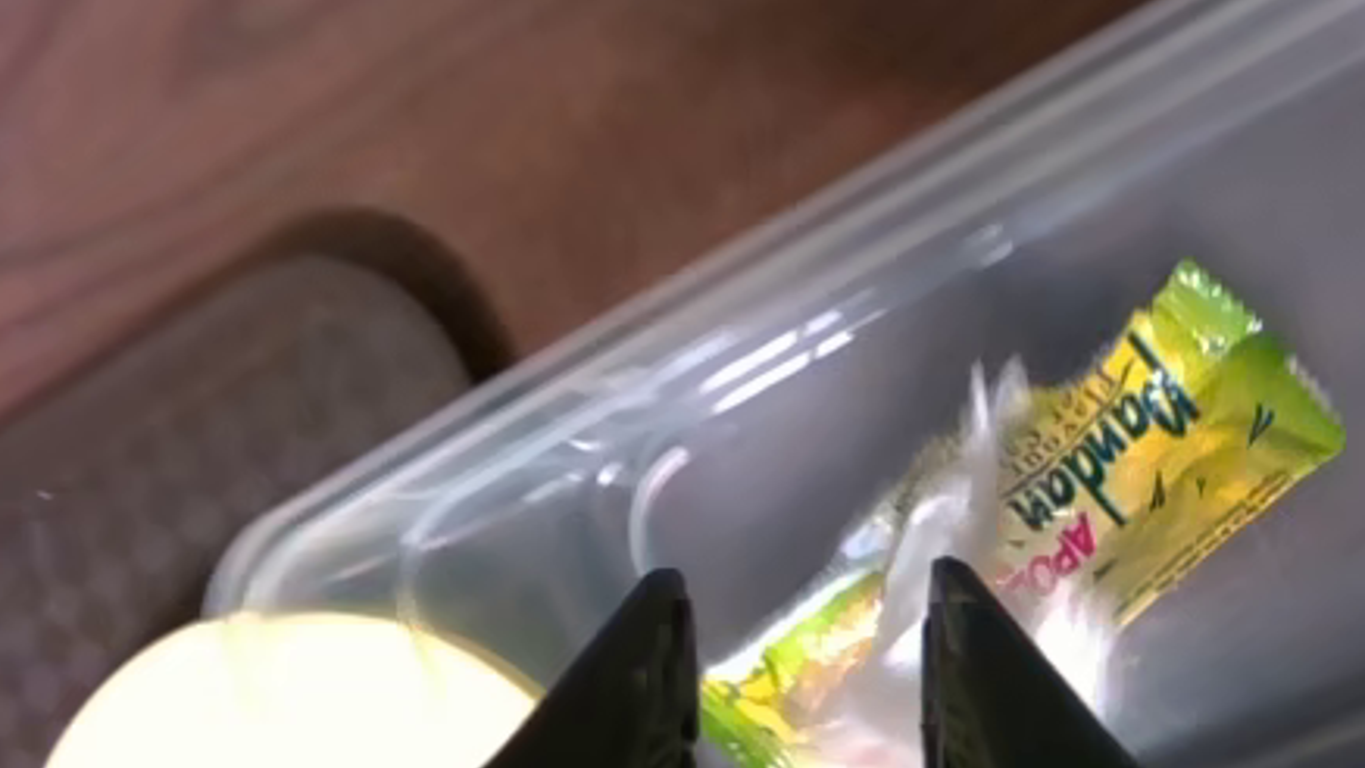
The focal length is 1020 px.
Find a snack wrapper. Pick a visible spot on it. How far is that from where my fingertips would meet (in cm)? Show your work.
Where the fingertips would meet: at (785, 655), depth ≈ 9.5 cm
Snack wrapper: at (1104, 472), depth ≈ 18.7 cm
Forward = object depth − fingertip depth = 18.7 − 9.5 = 9.2 cm
Right of the fingertips ≈ 5.9 cm
Down from the fingertips ≈ 0.0 cm
Total distance = √(forward² + right² + down²) = √(9.2² + 5.9² + 0.0²) = 10.9 cm
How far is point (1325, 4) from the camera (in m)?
0.202
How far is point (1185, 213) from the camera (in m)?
0.207
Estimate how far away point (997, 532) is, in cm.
19.1
